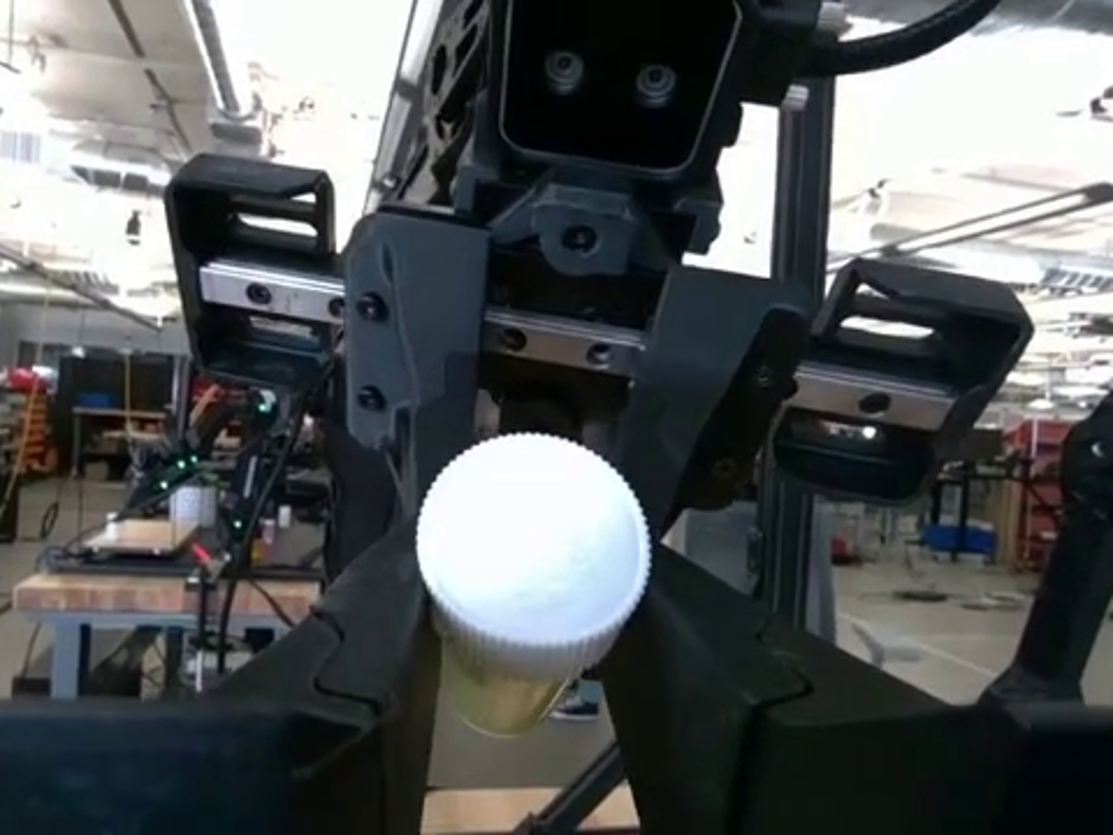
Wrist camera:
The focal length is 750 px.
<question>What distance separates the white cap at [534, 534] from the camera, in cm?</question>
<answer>8.6 cm.</answer>
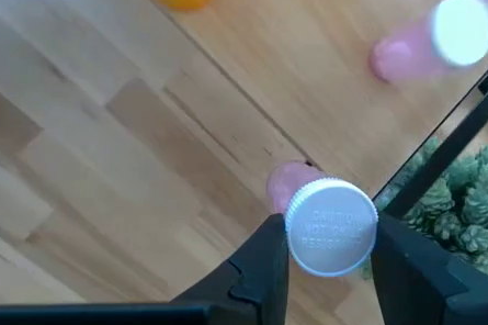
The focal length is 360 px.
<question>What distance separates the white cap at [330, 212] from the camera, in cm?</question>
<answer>9.7 cm.</answer>
